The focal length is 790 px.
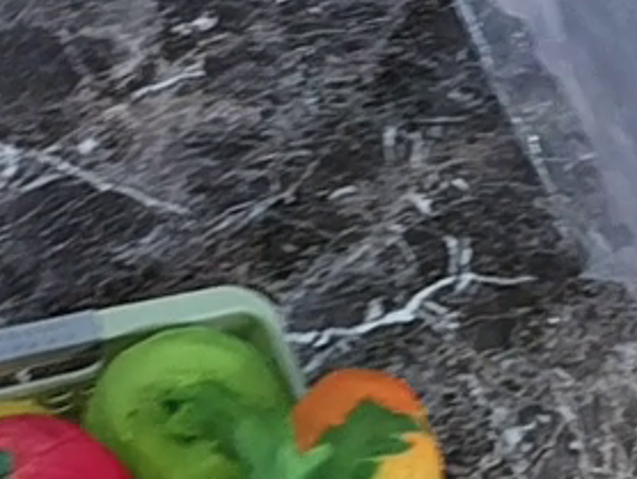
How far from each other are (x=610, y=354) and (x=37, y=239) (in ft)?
1.042

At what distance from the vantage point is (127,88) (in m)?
0.408

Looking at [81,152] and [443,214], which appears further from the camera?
[443,214]

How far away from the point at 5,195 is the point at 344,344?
0.593 feet

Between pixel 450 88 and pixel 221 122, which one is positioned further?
pixel 450 88

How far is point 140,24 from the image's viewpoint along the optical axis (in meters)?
0.430

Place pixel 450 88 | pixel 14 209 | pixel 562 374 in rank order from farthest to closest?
pixel 450 88
pixel 562 374
pixel 14 209

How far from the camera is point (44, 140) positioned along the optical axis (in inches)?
14.96

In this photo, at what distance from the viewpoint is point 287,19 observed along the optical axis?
0.465 m

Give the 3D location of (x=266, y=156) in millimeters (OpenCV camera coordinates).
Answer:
(-28, -44, 417)

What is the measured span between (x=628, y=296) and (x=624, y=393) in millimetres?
65

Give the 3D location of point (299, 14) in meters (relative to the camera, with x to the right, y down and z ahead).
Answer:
(-0.014, -0.137, 0.471)

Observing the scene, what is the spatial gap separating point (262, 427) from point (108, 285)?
0.633ft

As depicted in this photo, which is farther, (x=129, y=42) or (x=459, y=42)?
(x=459, y=42)

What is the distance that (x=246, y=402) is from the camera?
0.815ft

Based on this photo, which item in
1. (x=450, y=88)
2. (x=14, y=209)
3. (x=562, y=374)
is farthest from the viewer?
(x=450, y=88)

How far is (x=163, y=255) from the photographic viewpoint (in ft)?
1.227

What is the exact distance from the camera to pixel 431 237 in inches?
16.80

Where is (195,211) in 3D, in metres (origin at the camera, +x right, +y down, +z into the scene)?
(-0.061, -0.014, 0.389)

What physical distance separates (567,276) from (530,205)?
4.9 cm

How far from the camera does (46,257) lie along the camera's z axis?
0.354m

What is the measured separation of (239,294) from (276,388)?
4.2 cm

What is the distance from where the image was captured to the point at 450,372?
392 mm
